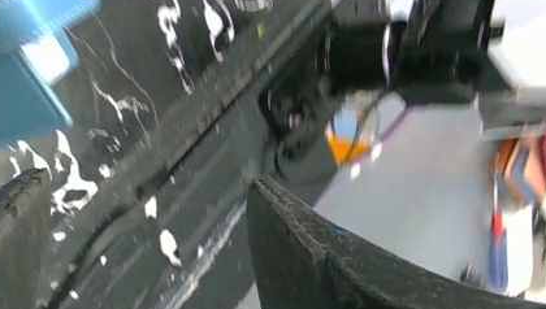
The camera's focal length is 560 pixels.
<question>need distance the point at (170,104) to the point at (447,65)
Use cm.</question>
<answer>18.7 cm.</answer>
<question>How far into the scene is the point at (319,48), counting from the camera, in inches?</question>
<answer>18.9 in.</answer>
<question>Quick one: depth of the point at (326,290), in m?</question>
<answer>0.085 m.</answer>
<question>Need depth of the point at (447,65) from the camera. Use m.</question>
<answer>0.404 m.</answer>
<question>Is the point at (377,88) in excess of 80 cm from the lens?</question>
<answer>No.</answer>
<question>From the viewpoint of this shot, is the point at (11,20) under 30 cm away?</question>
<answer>Yes.</answer>
